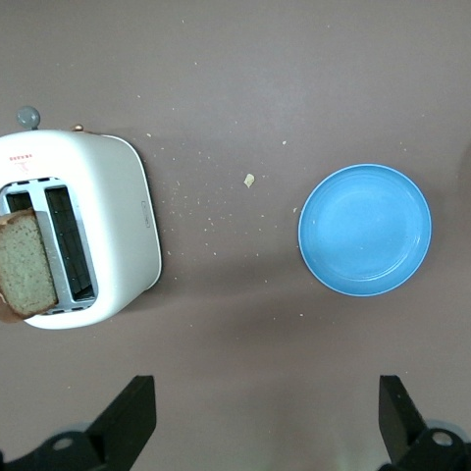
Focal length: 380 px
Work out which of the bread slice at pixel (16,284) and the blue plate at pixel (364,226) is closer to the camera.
The closer one is the bread slice.
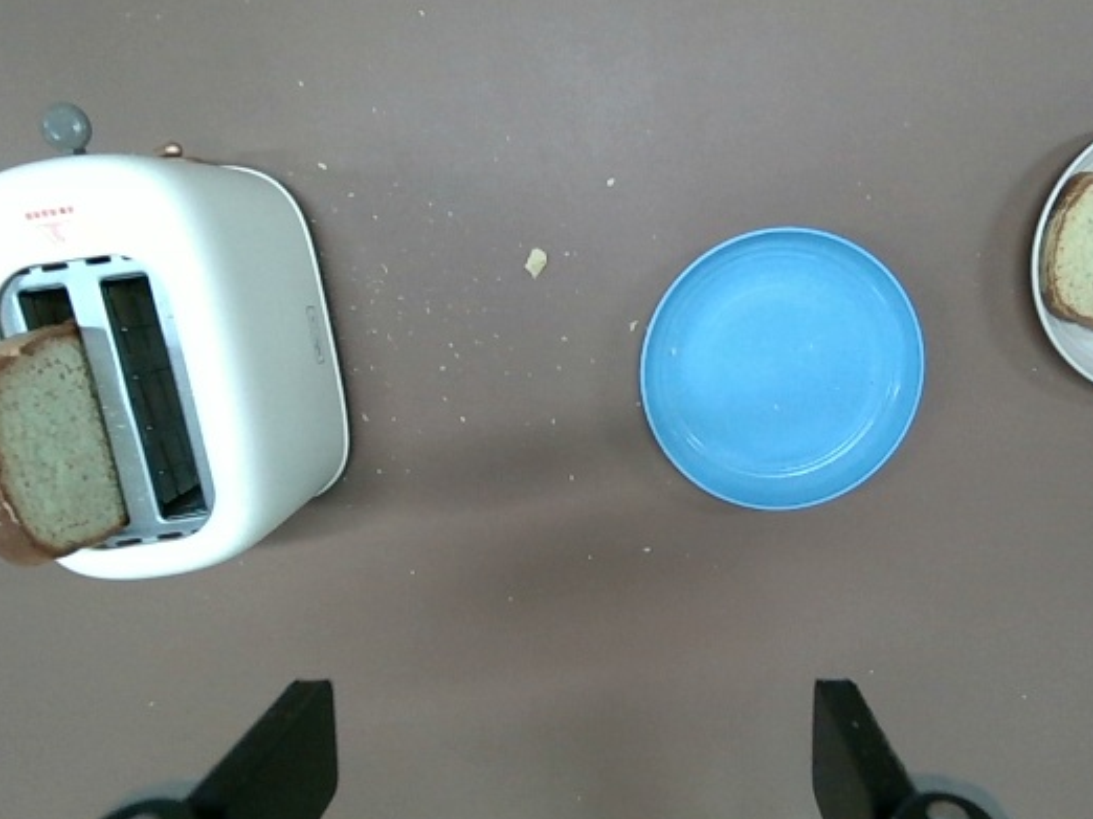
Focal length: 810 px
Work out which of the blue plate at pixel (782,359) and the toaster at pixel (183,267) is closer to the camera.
The closer one is the toaster.
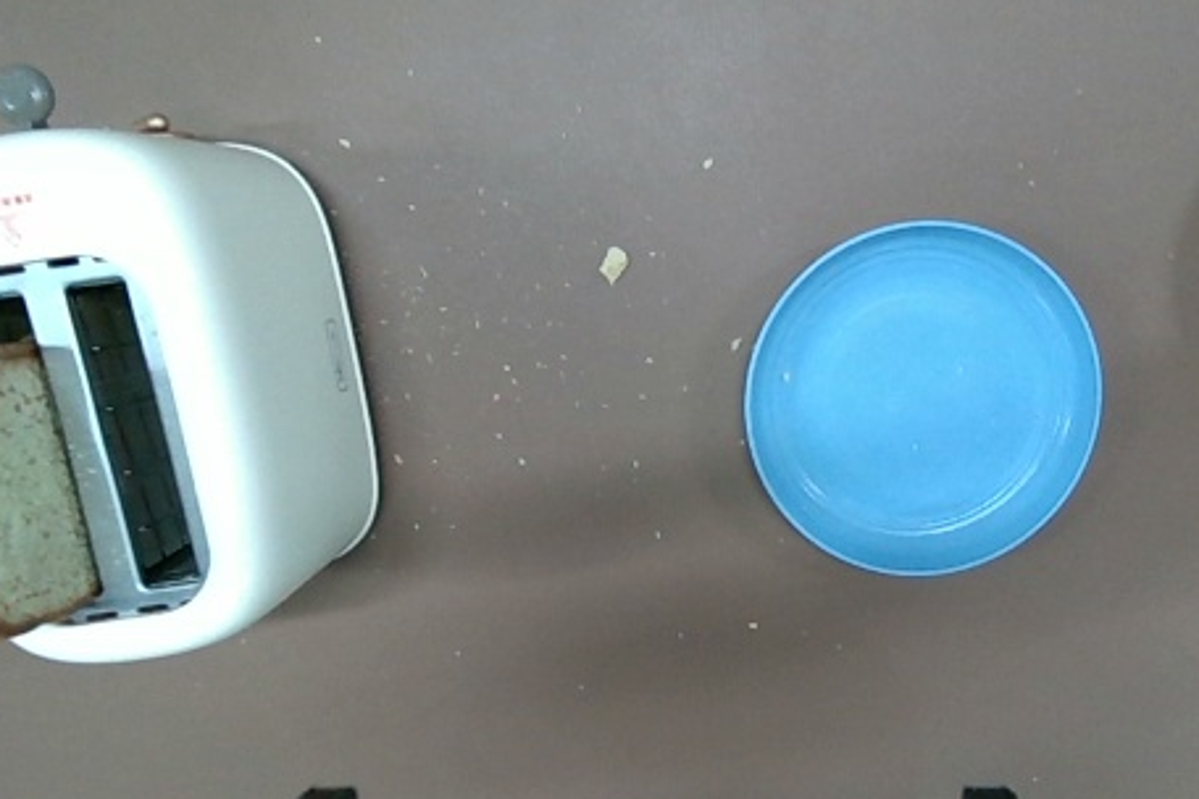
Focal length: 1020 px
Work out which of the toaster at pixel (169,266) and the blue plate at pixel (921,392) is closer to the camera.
The closer one is the toaster.
